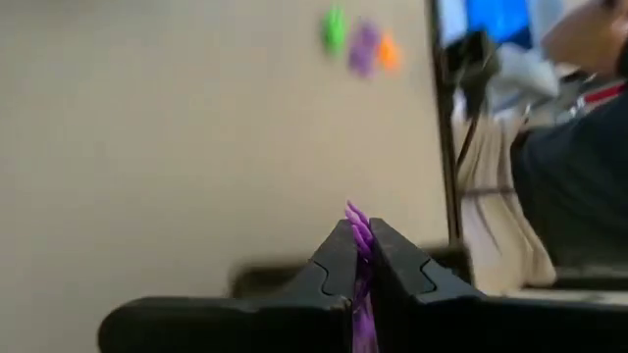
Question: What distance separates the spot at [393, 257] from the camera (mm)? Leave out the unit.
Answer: 74

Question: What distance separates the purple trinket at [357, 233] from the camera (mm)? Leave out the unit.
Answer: 91

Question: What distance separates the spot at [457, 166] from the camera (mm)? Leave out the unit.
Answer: 312

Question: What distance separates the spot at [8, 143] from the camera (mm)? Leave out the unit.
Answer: 127

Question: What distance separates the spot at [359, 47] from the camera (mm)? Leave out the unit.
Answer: 268

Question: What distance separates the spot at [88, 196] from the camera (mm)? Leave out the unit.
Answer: 138

